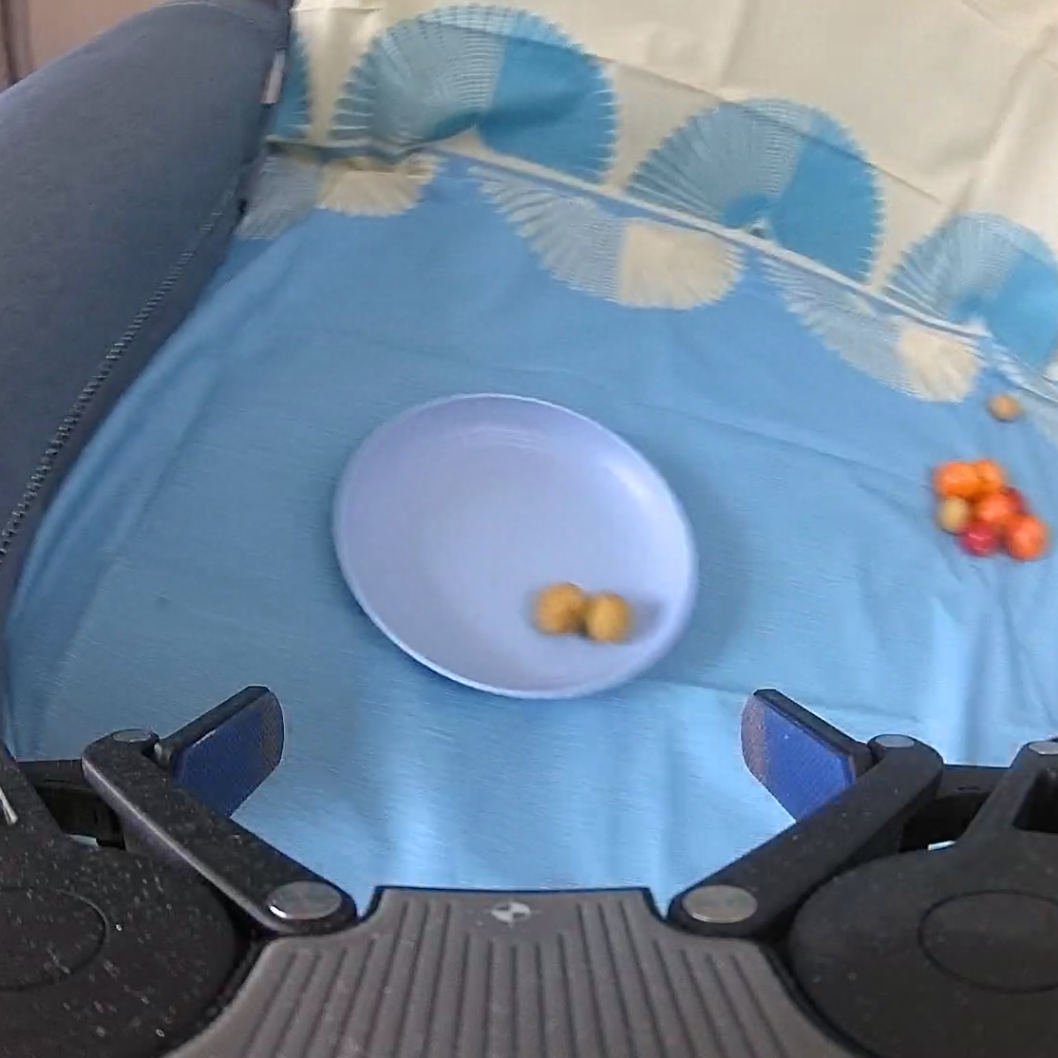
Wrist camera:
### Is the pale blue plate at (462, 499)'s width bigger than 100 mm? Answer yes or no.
yes

